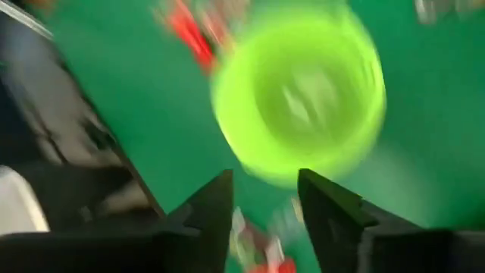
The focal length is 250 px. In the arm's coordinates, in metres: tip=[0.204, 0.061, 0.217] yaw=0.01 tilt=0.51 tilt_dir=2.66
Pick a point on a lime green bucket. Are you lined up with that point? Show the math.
Lime green bucket: at (283, 141)
Spot straight below the gripper: (321, 142)
Error right in the picture ≈ -0.038 m
Error up in the picture ≈ -0.004 m
Picture right, in the arm's axes = (cos(yaw), sin(yaw)) = (cos(0.01), sin(0.01)) = (1.000, 0.010)
Picture up, in the arm's axes = (-sin(yaw), cos(yaw)) = (-0.010, 1.000)
Move = error right * picture right + error up * picture up = -0.038 * (1.000, 0.010) + (-0.004) * (-0.010, 1.000) = (-0.038, -0.004) m
New position = tip + move = (0.204, 0.061) + (-0.038, -0.004) = (0.166, 0.057) m
Length of the move = sqrt((-0.038)^2 + (-0.004)^2) = 0.038 m
Lined up (within 0.02 m)? 0.038 >= 0.02, so no
